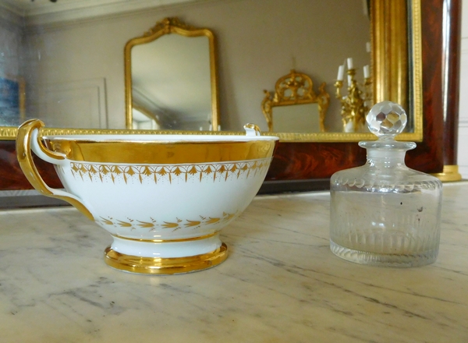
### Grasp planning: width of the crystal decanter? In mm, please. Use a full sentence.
The crystal decanter has a width of 81 millimeters.

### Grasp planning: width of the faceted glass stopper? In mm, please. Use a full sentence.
The faceted glass stopper has a width of 29 millimeters.

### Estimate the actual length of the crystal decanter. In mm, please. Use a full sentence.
The physical length of the crystal decanter comes to roughly 121 millimeters.

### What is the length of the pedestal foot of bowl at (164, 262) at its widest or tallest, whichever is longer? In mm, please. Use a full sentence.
End to end, the pedestal foot of bowl at (164, 262) spans about 83 millimeters.

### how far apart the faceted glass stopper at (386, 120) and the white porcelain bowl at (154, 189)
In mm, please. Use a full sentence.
The faceted glass stopper at (386, 120) and the white porcelain bowl at (154, 189) are 177 millimeters apart.

